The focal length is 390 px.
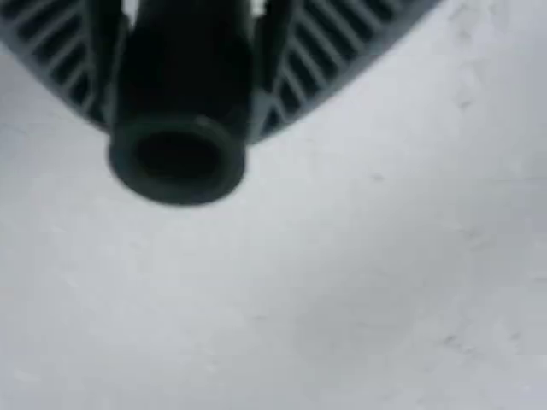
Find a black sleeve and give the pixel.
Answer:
(177,157)

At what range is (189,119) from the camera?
7.3 centimetres
